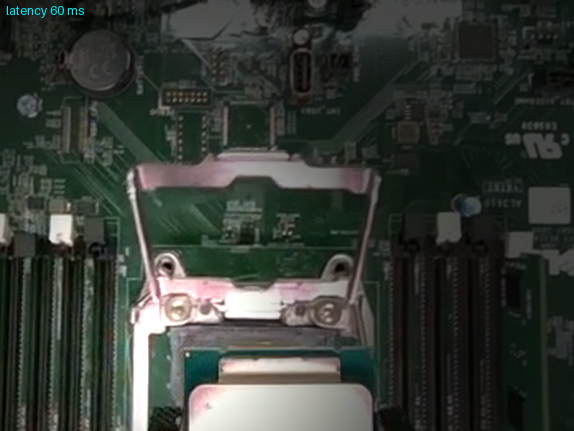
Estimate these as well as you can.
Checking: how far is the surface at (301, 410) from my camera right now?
The camera is 15.2 cm from the surface at (301, 410).
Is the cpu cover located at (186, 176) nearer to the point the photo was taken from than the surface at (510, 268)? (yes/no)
yes
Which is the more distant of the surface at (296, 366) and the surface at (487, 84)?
That's the surface at (487, 84).
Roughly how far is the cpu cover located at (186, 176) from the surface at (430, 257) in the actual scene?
Around 8.8 cm.
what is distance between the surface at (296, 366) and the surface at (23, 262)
It comes to 9.8 cm.
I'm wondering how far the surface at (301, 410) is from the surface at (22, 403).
roughly 10.3 cm
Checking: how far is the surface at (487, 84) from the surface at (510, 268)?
Looks like 6.0 cm.
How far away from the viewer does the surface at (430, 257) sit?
The camera is 20.8 cm from the surface at (430, 257).
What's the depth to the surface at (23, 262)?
It's 20.2 cm away.
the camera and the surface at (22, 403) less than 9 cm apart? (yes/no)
no
